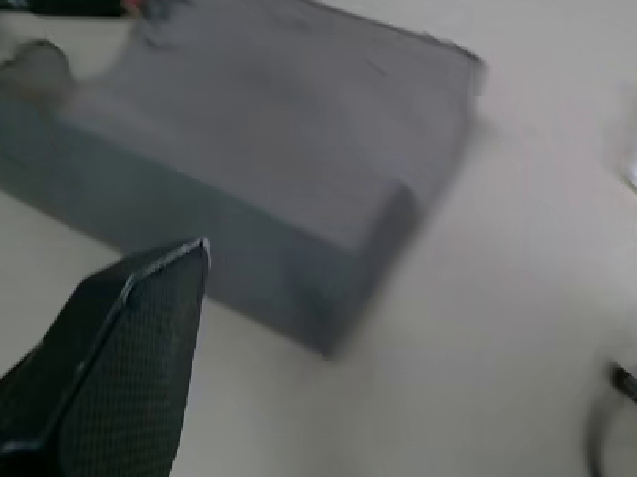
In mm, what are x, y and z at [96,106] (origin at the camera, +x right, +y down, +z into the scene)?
(-84, -51, 244)

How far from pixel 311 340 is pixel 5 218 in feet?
0.360

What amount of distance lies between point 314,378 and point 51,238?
3.82 inches

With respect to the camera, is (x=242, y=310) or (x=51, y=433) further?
(x=242, y=310)

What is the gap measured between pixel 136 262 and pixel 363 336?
10.4 centimetres

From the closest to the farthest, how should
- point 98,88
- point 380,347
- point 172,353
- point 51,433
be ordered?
point 51,433 → point 172,353 → point 380,347 → point 98,88

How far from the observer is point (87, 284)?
7.6 cm

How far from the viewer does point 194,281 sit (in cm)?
9.9

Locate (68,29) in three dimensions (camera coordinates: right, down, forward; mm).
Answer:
(-109, -92, 278)

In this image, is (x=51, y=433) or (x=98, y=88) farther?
(x=98, y=88)

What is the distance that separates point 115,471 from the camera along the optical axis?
6.9 cm

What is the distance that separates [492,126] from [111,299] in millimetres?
197

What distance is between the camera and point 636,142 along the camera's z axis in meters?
0.234

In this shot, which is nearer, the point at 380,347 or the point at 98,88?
the point at 380,347

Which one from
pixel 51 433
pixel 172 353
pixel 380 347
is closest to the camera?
pixel 51 433

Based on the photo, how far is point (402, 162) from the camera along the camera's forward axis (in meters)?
0.225

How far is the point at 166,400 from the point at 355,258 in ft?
0.288

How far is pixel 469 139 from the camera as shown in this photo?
0.769ft

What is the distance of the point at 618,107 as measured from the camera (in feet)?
0.817

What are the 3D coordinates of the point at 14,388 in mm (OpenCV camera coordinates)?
(-30, 15, 63)

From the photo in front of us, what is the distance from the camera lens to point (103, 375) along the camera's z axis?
6.7 cm

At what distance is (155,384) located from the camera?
0.080 m

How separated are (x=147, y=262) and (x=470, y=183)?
0.157 m
